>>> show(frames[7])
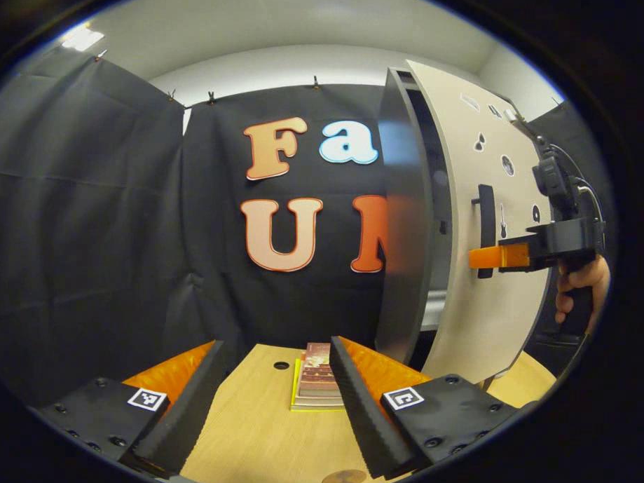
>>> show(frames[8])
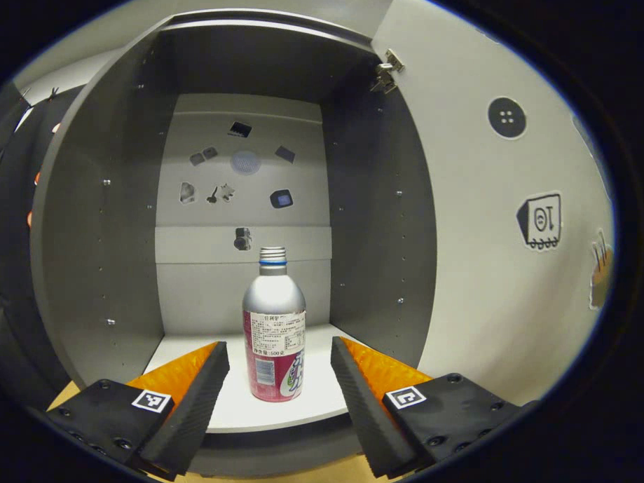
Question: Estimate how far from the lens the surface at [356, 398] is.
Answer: 8.2cm

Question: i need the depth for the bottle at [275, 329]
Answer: 17.8cm

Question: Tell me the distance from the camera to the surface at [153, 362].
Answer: 21.0cm

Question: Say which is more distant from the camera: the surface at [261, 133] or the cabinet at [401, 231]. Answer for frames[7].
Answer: The surface at [261, 133]

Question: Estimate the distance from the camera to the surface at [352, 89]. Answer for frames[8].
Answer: 34.4cm

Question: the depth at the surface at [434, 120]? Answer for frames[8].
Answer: 19.6cm

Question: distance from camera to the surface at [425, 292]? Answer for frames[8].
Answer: 23.7cm

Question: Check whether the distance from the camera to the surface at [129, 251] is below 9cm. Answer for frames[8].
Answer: No

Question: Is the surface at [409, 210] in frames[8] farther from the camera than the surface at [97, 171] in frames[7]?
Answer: No

